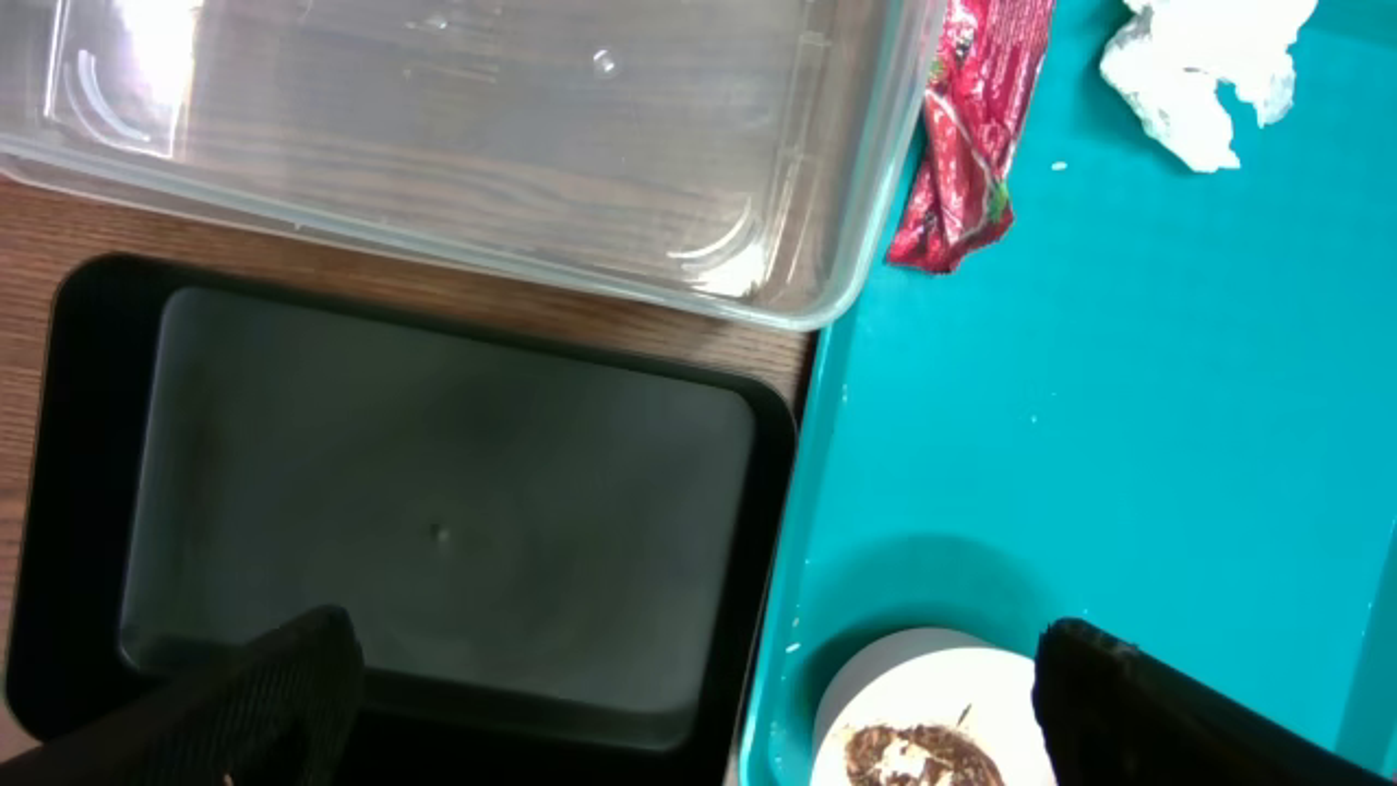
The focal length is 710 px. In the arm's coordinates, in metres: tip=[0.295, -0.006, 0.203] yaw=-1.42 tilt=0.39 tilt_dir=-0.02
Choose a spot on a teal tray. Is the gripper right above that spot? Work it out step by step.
Teal tray: at (1099, 450)
Spot straight below the gripper: (663, 435)
Error right in the image: about 0.193 m
Error up in the image: about -0.007 m
Image right, in the arm's axes = (cos(yaw), sin(yaw)) = (cos(-1.42), sin(-1.42)) = (0.150, -0.989)
Image up, in the arm's axes = (-sin(yaw), cos(yaw)) = (0.989, 0.150)
Move = error right * image right + error up * image up = 0.193 * (0.150, -0.989) + (-0.007) * (0.989, 0.150) = (0.022, -0.192) m
Goal = tip + move = (0.295, -0.006) + (0.022, -0.192) = (0.317, -0.198) m
Length of the move = sqrt(0.022^2 + (-0.192)^2) = 0.193 m
Lined up (within 0.02 m)? 0.193 >= 0.02, so no
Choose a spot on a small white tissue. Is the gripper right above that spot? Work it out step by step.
Small white tissue: at (1190, 44)
Spot straight below the gripper: (663, 435)
Error right in the image: about 0.201 m
Error up in the image: about 0.156 m
Image right, in the arm's axes = (cos(yaw), sin(yaw)) = (cos(-1.42), sin(-1.42)) = (0.150, -0.989)
Image up, in the arm's axes = (-sin(yaw), cos(yaw)) = (0.989, 0.150)
Move = error right * image right + error up * image up = 0.201 * (0.150, -0.989) + 0.156 * (0.989, 0.150) = (0.184, -0.175) m
Goal = tip + move = (0.295, -0.006) + (0.184, -0.175) = (0.479, -0.181) m
Length of the move = sqrt(0.184^2 + (-0.175)^2) = 0.254 m
Lined up (within 0.02 m)? 0.254 >= 0.02, so no
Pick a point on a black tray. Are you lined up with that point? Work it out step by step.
Black tray: at (483, 483)
Spot straight below the gripper: (663, 435)
Error right in the image: about -0.077 m
Error up in the image: about -0.022 m
Image right, in the arm's axes = (cos(yaw), sin(yaw)) = (cos(-1.42), sin(-1.42)) = (0.150, -0.989)
Image up, in the arm's axes = (-sin(yaw), cos(yaw)) = (0.989, 0.150)
Move = error right * image right + error up * image up = -0.077 * (0.150, -0.989) + (-0.022) * (0.989, 0.150) = (-0.033, 0.073) m
Goal = tip + move = (0.295, -0.006) + (-0.033, 0.073) = (0.262, 0.067) m
Length of the move = sqrt((-0.033)^2 + 0.073^2) = 0.080 m
Lined up (within 0.02 m)? 0.080 >= 0.02, so no
